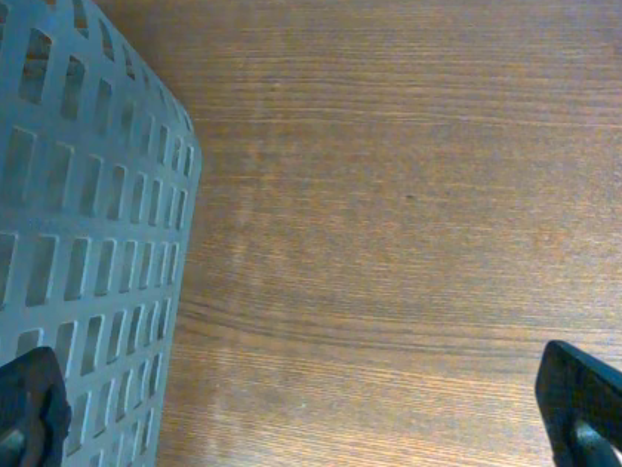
the grey slotted basket @ (21, 234) lateral position vs fingertips: Left 0.101 m
